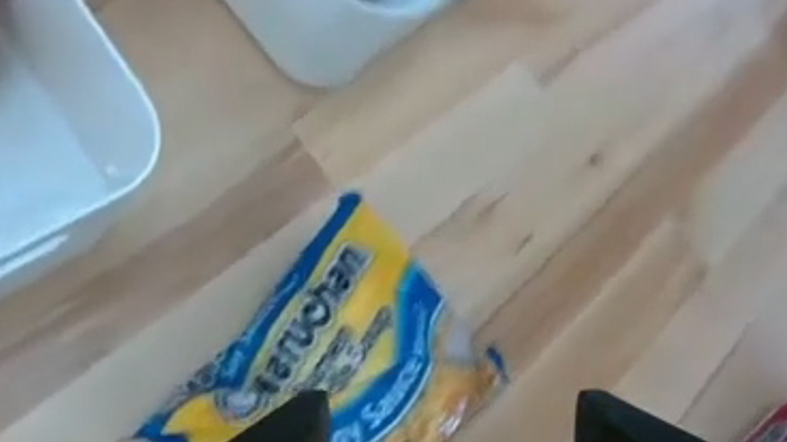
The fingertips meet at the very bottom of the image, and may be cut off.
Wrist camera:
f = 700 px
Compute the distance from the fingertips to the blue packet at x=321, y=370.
approx 0.167 m

